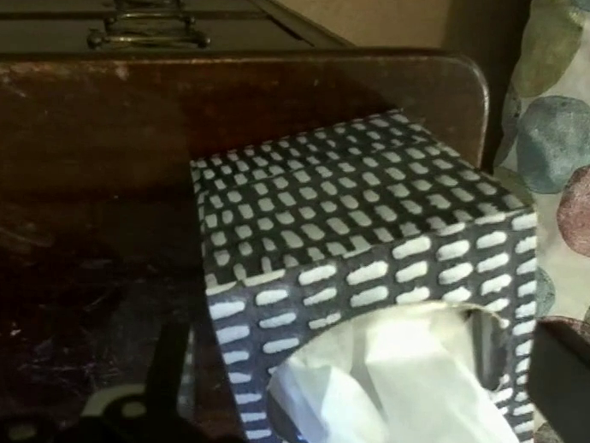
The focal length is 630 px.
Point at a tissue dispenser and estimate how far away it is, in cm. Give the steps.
Location: (358, 225)
Edges: (211, 315), (535, 266)
Apparent size = √((535 − 211)² + (315 − 266)²) = 328 px
True size ≈ 11.1 cm
Distance = focal length × true size / apparent size = 630 × 11.1 / 328 = 21.3 cm
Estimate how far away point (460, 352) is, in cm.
22.7
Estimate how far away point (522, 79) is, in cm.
94.5
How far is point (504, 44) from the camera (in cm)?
116.3
